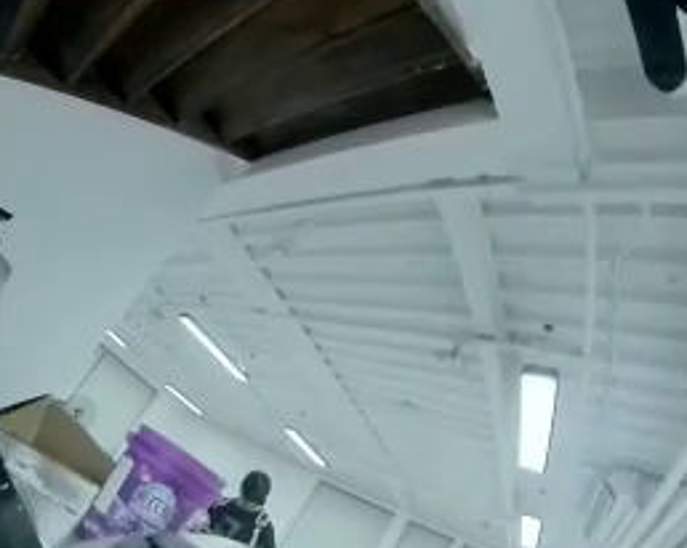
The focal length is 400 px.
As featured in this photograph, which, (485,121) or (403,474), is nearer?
(485,121)

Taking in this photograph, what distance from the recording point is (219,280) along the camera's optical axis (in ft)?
11.507

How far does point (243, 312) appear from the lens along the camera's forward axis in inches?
147.71

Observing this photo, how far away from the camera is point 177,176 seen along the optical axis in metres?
1.816

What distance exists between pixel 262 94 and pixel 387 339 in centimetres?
202.5

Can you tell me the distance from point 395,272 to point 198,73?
158.9 cm

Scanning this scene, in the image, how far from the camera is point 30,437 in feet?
2.508

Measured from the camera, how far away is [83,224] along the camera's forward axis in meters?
1.416

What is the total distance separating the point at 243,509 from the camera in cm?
212.5

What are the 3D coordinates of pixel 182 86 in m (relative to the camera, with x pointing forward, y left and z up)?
(1.580, 0.608, 0.822)

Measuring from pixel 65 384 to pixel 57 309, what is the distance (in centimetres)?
34.7

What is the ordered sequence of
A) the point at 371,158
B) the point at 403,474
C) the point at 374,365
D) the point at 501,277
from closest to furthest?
the point at 371,158
the point at 501,277
the point at 374,365
the point at 403,474

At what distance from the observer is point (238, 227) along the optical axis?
2.870m

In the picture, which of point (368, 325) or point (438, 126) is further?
point (368, 325)

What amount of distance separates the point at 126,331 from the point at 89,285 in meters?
3.981

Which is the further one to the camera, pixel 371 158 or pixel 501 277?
pixel 501 277

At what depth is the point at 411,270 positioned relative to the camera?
253.6 centimetres

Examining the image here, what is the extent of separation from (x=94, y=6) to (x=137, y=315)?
4.289m

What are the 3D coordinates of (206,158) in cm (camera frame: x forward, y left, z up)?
(195.8, 64.4, 60.2)

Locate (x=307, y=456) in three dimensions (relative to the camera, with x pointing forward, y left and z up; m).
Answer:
(5.655, 0.376, -2.625)

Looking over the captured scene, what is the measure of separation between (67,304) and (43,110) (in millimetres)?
818

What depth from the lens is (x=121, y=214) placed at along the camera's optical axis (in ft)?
5.152

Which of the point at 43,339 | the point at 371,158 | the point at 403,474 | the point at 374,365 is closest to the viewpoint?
the point at 43,339
